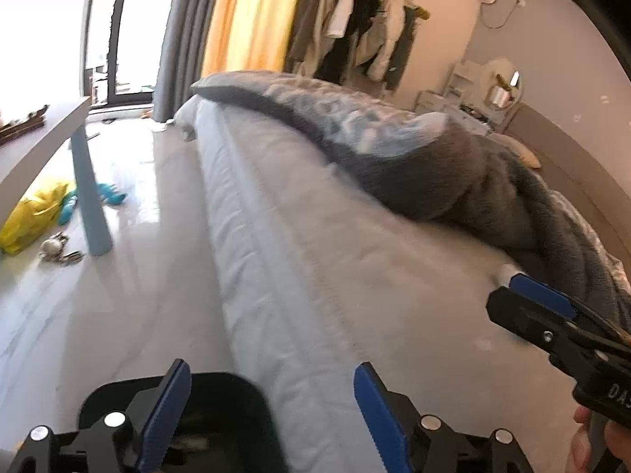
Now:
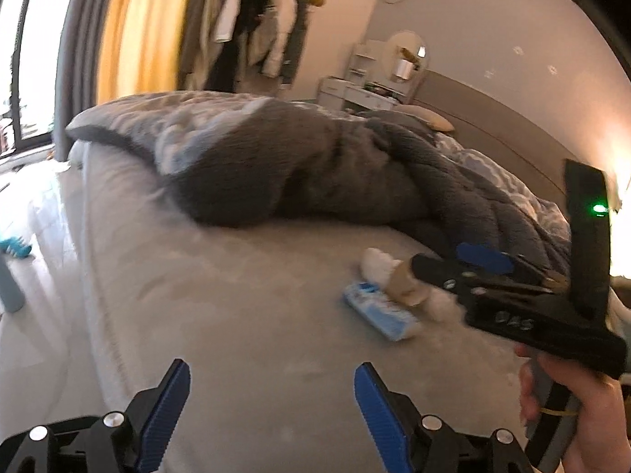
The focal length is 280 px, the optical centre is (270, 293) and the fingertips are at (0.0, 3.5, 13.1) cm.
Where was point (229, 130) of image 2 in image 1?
[436, 136]
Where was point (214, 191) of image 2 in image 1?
[416, 183]
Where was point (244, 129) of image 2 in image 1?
[445, 139]
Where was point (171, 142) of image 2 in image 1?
[364, 126]
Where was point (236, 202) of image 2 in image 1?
[426, 198]
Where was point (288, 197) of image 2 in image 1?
[453, 205]
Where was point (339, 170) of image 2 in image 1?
[488, 194]
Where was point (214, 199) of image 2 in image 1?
[412, 190]
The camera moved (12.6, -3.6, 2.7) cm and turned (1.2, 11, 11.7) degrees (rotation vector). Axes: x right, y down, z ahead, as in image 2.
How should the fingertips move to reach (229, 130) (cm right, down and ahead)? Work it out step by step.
In image 1: (436, 136)
Lens distortion: too large to triangulate
Depth ≈ 21.7 cm
Right of the camera ≈ -3.7 cm
Down from the camera ≈ -14.4 cm
From the fingertips = (right, down, depth) - fingertips = (-3.7, -14.4, 21.7) - (0.0, 3.5, 13.1) = (-3.7, -17.9, 8.6) cm
Is that point where the fingertips would close? no
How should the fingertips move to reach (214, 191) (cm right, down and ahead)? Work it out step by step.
In image 1: (416, 183)
Lens distortion: too large to triangulate
Depth ≈ 24.2 cm
Right of the camera ≈ -5.1 cm
Down from the camera ≈ -9.4 cm
From the fingertips = (right, down, depth) - fingertips = (-5.1, -9.4, 24.2) - (0.0, 3.5, 13.1) = (-5.1, -12.9, 11.1) cm
Is that point where the fingertips would close? no
